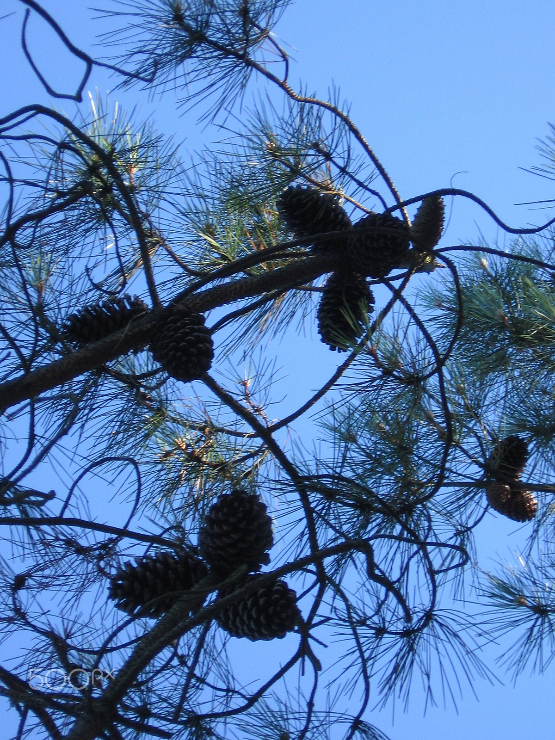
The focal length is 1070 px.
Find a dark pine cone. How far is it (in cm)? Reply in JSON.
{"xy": [155, 582], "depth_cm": 107.5}
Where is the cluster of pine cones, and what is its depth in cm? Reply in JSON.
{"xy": [219, 558], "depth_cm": 109.8}
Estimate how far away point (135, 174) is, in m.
1.37
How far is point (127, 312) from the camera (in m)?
1.20
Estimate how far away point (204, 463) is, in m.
1.36
